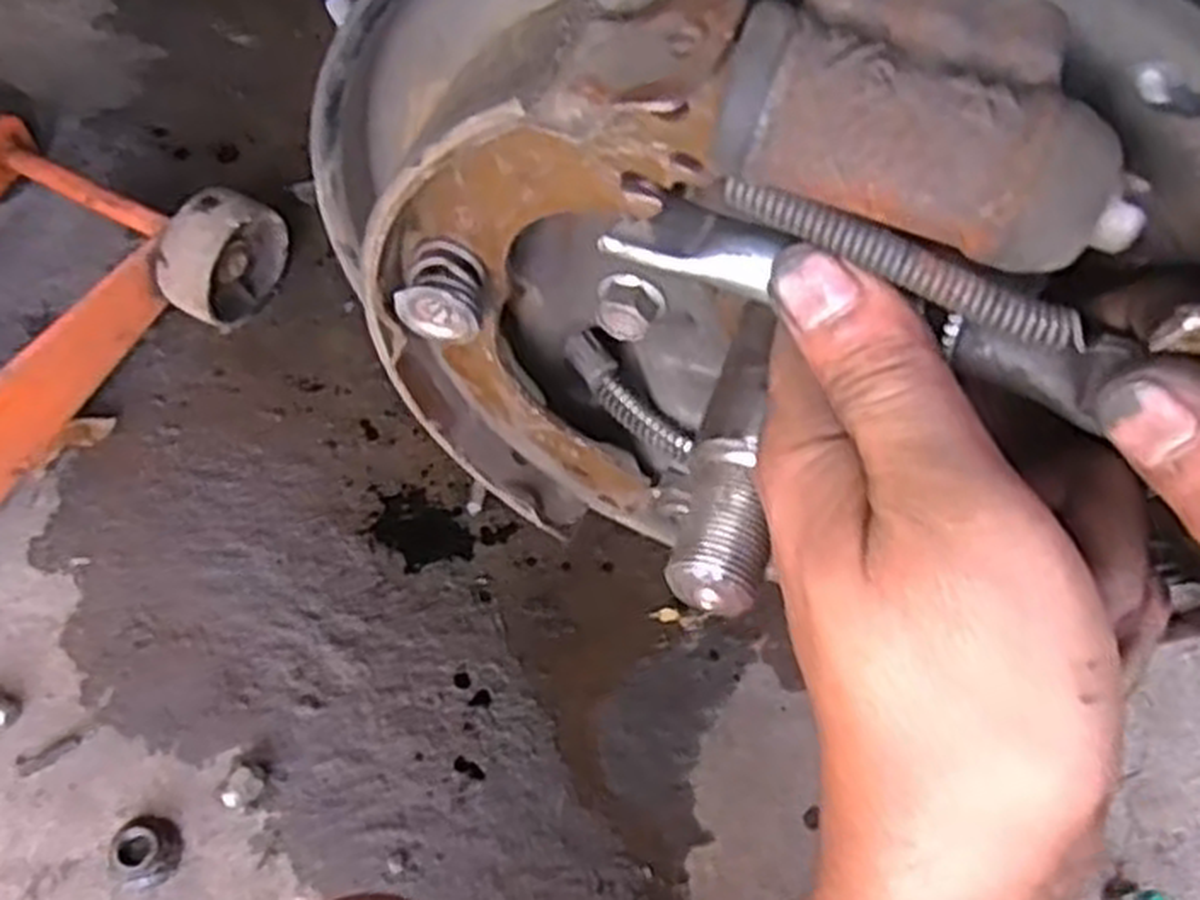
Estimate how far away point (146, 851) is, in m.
0.634
